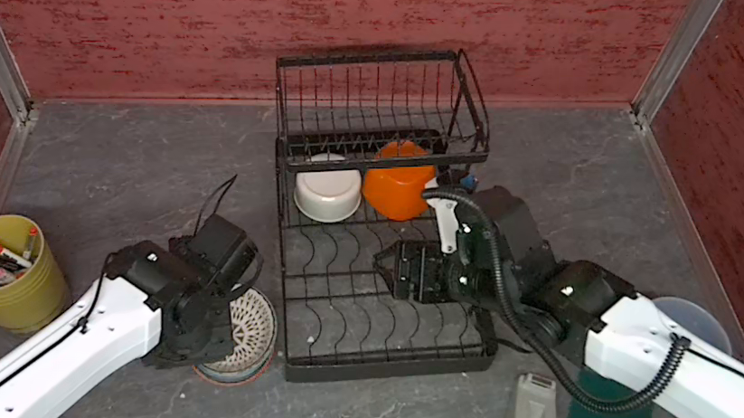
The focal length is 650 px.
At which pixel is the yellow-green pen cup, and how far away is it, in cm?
(4, 263), 90.4 cm
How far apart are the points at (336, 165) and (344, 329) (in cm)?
25.7
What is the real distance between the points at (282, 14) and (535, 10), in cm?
42.9
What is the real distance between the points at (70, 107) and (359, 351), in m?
0.714
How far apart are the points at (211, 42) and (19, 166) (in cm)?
40.3
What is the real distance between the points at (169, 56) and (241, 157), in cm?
22.9
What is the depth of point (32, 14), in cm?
111.9
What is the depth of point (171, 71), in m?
1.213
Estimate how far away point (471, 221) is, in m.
0.616
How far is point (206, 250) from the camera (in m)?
0.649
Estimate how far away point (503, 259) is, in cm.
60.2
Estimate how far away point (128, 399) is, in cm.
88.3
